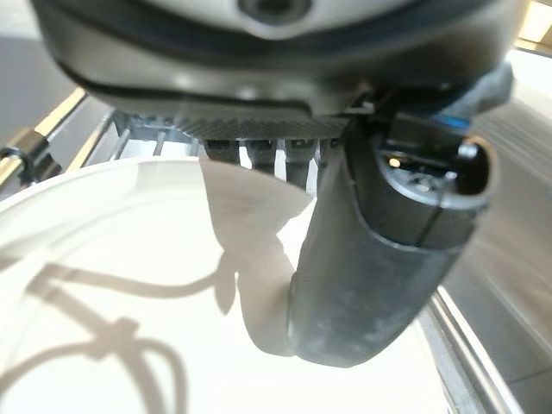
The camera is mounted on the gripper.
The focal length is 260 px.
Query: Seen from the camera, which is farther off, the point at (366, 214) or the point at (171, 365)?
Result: The point at (171, 365)
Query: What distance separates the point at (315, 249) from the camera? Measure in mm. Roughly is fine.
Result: 71 mm
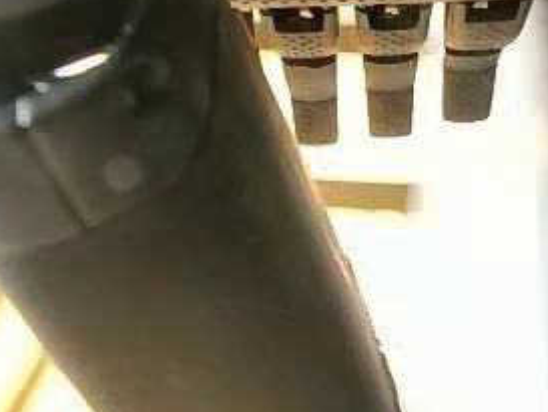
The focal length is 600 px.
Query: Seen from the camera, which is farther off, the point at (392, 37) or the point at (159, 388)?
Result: The point at (392, 37)
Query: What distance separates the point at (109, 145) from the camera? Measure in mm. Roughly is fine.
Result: 52 mm
